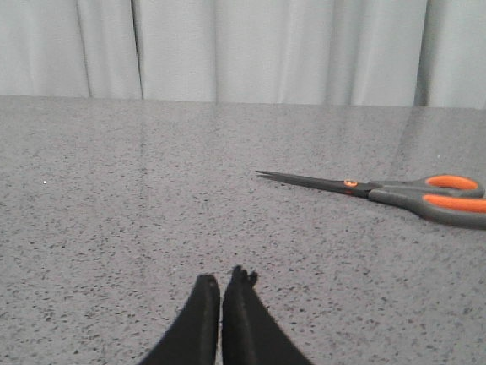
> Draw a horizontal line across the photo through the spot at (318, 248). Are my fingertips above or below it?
below
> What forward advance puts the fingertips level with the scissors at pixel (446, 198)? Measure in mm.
about 196 mm
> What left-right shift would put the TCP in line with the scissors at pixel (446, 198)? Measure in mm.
173 mm to the right
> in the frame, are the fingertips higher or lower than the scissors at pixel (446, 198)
lower
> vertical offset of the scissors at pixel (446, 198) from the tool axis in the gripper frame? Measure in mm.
49 mm down
